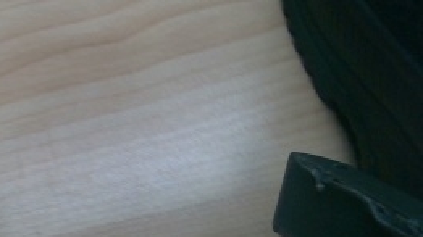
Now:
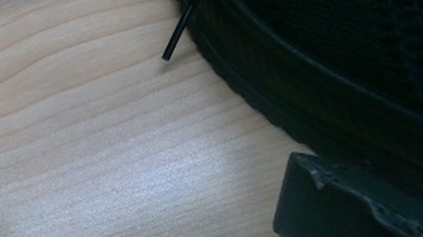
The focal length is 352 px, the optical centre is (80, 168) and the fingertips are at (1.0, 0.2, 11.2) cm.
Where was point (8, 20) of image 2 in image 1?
out of view
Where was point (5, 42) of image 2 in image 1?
[122, 1]
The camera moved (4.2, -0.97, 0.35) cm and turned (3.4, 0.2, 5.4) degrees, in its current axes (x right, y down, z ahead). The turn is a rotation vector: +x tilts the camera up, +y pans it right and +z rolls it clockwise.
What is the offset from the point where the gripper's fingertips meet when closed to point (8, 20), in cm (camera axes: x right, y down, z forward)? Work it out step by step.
In image 1: out of view, so can't triangulate
Depth by eye ~ 15.1 cm
Right of the camera = (x - centre x) * depth / focal length = (8 - 80) * 15.1 / 352 = -3.1 cm
Down from the camera = (y - centre y) * depth / focal length = (20 - 168) * 15.1 / 352 = -6.3 cm
Offset = (right, down, depth) - fingertips = (-3.1, -6.3, 15.1) - (1.0, 0.2, 11.2) = (-4.1, -6.5, 3.9) cm
Between the fingers? no
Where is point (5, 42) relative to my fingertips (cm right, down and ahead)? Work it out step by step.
In image 1: (122, 1)
Lens distortion: small
With the camera's turn undone = (122, 1) rotated by (-3.4, -0.2, -5.4) degrees = (105, 23)
Parallax in x = 105 - 5 = 100 px
Pixels from centre = 105 - 80 = 25 px
Depth = (focal length * move right - pixels from centre * move ahead) / parallax = (352 * 4.2 - 25 * 0.35) / 100 = (1478.4 - 8.75) / 100 = 1469.65 / 100 = 14.7 cm
Right of the camera = (x - centre x) * depth / focal length = (5 - 80) * 14.7 / 352 = -3.1 cm
Down from the camera = (y - centre y) * depth / focal length = (42 - 168) * 14.7 / 352 = -5.3 cm
Offset = (right, down, depth) - fingertips = (-3.1, -5.3, 14.7) - (1.0, 0.2, 11.2) = (-4.1, -5.5, 3.5) cm
Between the fingers? no
